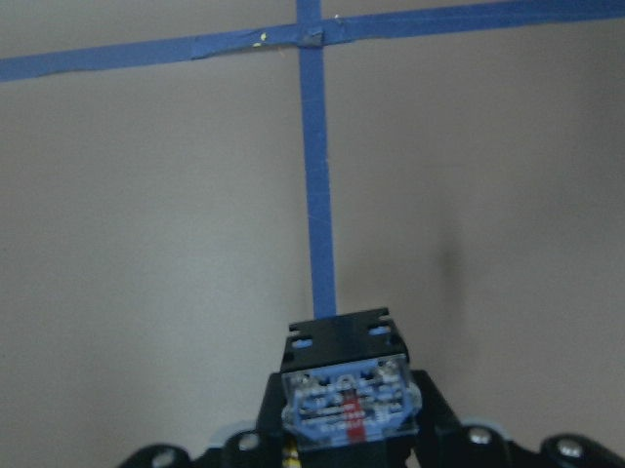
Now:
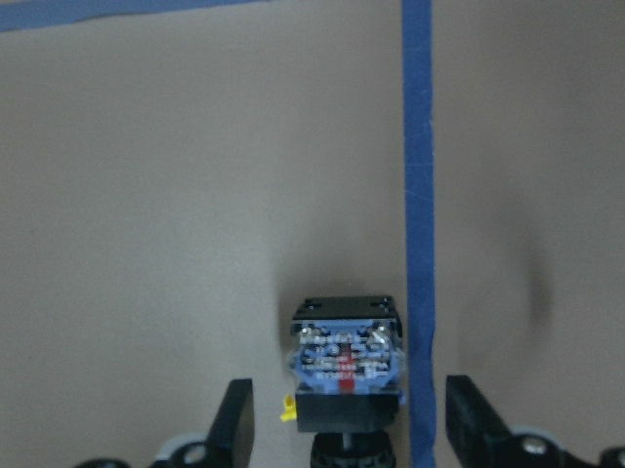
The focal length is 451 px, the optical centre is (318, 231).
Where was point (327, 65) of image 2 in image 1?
[241, 113]
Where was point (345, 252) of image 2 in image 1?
[260, 267]
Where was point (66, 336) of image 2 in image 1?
[32, 337]
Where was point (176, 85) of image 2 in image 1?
[119, 129]
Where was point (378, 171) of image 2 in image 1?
[285, 200]
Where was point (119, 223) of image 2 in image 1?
[75, 242]
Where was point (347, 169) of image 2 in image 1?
[259, 198]
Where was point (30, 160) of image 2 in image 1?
[2, 190]
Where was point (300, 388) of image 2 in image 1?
moved
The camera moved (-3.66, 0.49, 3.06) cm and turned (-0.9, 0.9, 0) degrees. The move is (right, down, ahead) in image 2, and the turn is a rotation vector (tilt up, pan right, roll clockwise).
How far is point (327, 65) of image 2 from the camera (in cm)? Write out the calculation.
Same point in image 1: (241, 113)
Lens distortion: small
With the camera's turn undone = (241, 113) rotated by (0.9, -0.9, 0) degrees = (233, 105)
Shift in x = 233 - 327 = -94 px
Pixels from centre = 233 - 318 = -85 px
Depth = (focal length · move right - pixels from centre · move ahead) / shift = (451 · (-3.66) - (-85) · 3.06) / (-94) = (-1650.66 - (-260.1)) / (-94) = -1390.56 / (-94) = 14.8 cm
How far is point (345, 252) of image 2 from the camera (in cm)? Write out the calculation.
Same point in image 1: (260, 267)
Lens distortion: small
With the camera's turn undone = (260, 267) rotated by (0.9, -0.9, 0) degrees = (253, 260)
Shift in x = 253 - 345 = -92 px
Pixels from centre = 253 - 318 = -65 px
Depth = (focal length · move right - pixels from centre · move ahead) / shift = (451 · (-3.66) - (-65) · 3.06) / (-92) = (-1650.66 - (-198.9)) / (-92) = -1451.76 / (-92) = 15.8 cm
